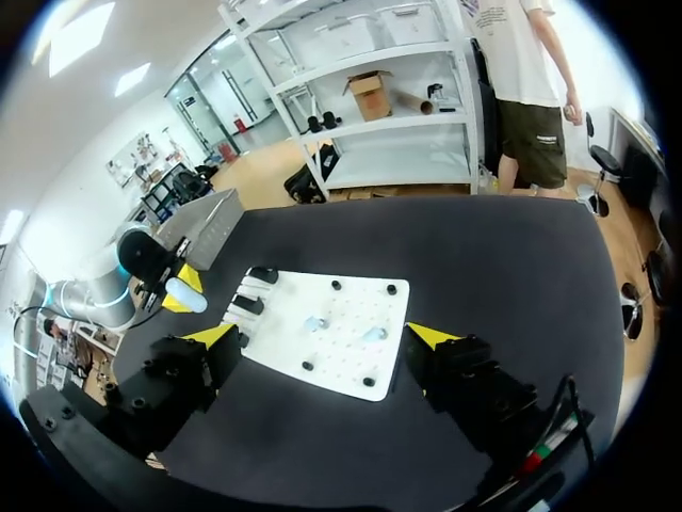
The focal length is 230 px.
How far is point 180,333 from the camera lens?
1.278ft

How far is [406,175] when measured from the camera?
1.418 m

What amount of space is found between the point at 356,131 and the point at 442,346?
55.28 inches

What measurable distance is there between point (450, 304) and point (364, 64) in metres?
1.661

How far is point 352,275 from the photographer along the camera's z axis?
0.333m

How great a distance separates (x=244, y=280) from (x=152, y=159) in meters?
4.519

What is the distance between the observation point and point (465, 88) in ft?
2.480

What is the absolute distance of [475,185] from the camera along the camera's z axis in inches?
46.35

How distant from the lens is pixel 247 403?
24.9 centimetres

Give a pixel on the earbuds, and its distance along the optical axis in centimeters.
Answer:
[314,324], 27.2 centimeters

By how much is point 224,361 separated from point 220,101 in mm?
4593

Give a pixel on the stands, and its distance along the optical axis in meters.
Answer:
(247,304), 0.338 meters

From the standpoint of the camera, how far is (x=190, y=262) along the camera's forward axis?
47.6 cm

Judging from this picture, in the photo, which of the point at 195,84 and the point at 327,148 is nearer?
the point at 327,148

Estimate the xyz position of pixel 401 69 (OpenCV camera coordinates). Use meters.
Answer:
(0.506, -1.244, 1.135)

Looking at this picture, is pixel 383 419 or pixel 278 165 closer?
pixel 383 419

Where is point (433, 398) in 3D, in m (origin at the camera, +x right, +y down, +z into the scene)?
(0.040, 0.057, 0.066)

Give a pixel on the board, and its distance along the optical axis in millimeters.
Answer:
[352,363], 243 millimeters

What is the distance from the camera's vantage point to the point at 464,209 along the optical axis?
0.327m

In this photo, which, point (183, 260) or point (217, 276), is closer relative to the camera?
point (183, 260)
